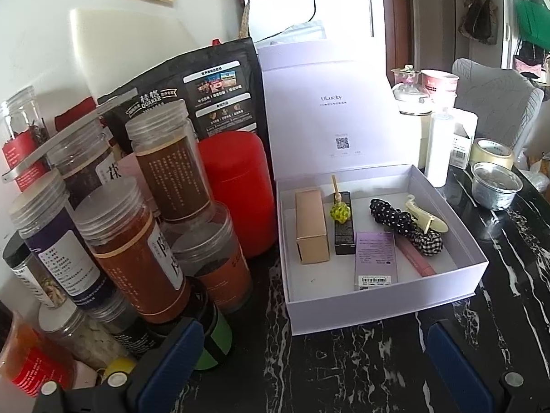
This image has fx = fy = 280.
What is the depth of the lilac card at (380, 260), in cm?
34.5
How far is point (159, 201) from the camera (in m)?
0.23
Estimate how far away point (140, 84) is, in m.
0.28
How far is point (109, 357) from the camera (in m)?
0.23
